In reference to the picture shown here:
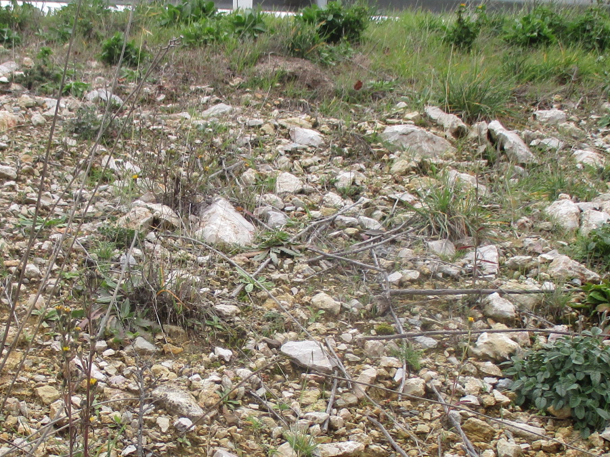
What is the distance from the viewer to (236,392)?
8.09ft

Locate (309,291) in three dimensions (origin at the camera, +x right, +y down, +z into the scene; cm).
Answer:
(1, 28, 313)

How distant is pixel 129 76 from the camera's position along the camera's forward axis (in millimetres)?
4570

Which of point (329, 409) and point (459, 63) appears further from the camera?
point (459, 63)

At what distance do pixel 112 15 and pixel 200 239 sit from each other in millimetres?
2964

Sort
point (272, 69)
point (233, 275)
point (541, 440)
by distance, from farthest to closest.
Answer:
point (272, 69) > point (233, 275) > point (541, 440)

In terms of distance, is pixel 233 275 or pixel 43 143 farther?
pixel 43 143

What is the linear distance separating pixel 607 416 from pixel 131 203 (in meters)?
2.16

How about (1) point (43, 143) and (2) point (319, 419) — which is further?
(1) point (43, 143)

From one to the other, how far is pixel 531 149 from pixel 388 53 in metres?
1.51

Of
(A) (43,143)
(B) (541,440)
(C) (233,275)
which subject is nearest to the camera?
(B) (541,440)

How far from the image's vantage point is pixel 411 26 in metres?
6.17

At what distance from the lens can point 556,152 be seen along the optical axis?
4579 mm

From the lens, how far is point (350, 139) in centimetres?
450

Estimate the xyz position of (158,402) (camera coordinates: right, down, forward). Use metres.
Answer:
(-0.49, 0.58, 2.32)

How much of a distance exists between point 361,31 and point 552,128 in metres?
1.66

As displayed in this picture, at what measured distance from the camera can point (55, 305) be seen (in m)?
2.64

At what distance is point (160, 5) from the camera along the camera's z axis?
5.88m

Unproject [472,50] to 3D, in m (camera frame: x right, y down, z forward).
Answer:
(1.18, -1.26, 5.78)

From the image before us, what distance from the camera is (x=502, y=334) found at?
2980 millimetres

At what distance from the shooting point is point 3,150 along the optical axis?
3.69 meters

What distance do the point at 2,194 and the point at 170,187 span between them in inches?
31.8

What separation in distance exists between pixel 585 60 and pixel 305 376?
4100mm
